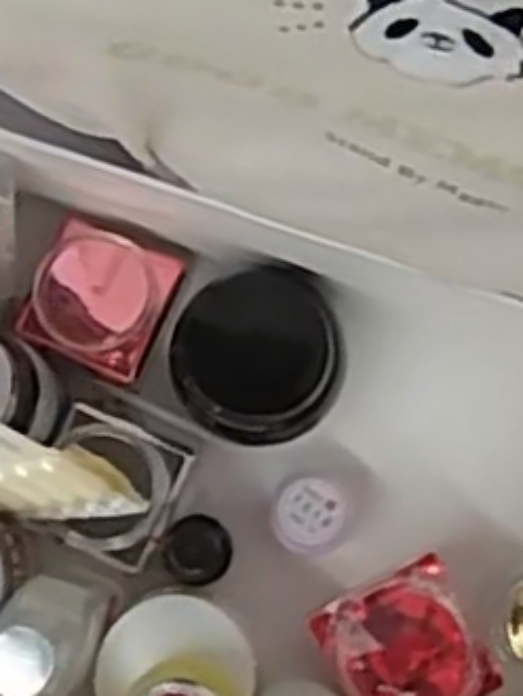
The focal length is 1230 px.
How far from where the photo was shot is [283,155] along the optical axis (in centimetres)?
36.5

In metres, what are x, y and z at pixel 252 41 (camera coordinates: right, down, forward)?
(-0.002, -0.072, 0.286)

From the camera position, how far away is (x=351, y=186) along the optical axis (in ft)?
1.223

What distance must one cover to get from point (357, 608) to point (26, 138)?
8.71 inches

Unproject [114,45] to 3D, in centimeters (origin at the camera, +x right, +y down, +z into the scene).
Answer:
(-3.6, -7.5, 30.2)

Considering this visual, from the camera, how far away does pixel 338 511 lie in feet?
1.668

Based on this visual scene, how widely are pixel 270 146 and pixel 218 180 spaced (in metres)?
0.054

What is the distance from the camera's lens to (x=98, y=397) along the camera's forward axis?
53.3cm

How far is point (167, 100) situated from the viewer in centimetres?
34.1

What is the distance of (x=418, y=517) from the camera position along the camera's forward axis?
0.534 m

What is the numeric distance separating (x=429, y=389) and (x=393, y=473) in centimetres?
3.9

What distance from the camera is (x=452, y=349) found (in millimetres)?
532

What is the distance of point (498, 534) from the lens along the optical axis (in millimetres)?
533

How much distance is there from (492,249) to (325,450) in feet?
0.567

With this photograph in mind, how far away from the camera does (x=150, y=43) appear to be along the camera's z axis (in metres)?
0.299

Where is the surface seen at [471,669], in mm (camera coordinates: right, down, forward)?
(81, 124, 483)
